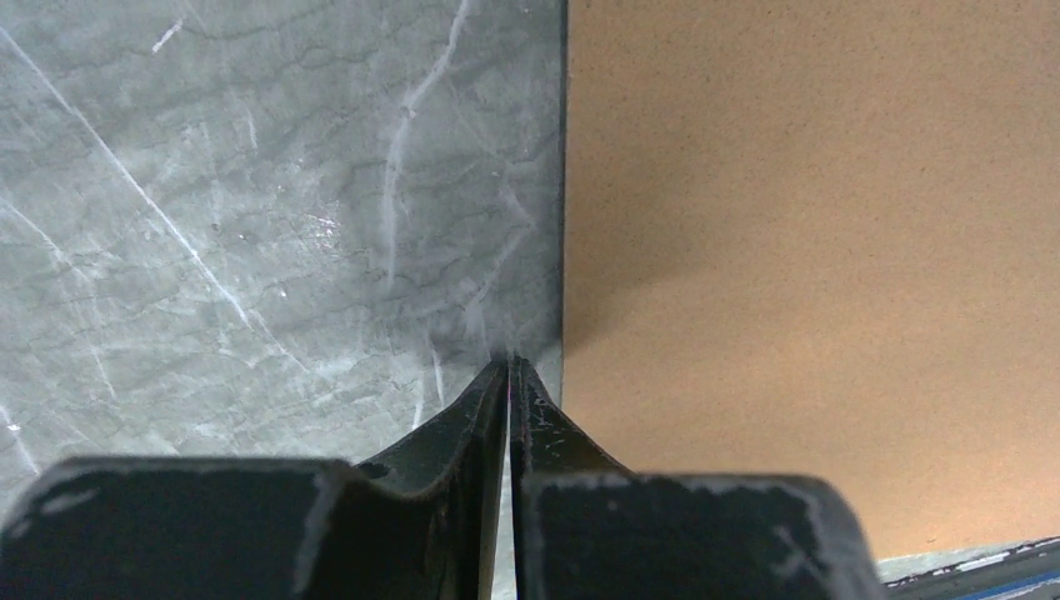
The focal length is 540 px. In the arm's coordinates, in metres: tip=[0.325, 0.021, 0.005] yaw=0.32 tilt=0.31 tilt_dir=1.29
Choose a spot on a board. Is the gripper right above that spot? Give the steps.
Board: at (813, 249)
Where the gripper would land: (506, 366)
Error right in the image: about 0.077 m
Error up in the image: about 0.033 m
Image right, in the arm's axes = (cos(yaw), sin(yaw)) = (cos(0.32), sin(0.32)) = (0.949, 0.315)
Image up, in the arm's axes = (-sin(yaw), cos(yaw)) = (-0.315, 0.949)
Move = error right * image right + error up * image up = 0.077 * (0.949, 0.315) + 0.033 * (-0.315, 0.949) = (0.063, 0.056) m
Target = tip + move = (0.325, 0.021) + (0.063, 0.056) = (0.388, 0.077) m
Length of the move = sqrt(0.063^2 + 0.056^2) = 0.084 m
Lined up (within 0.02 m)? 0.084 >= 0.02, so no
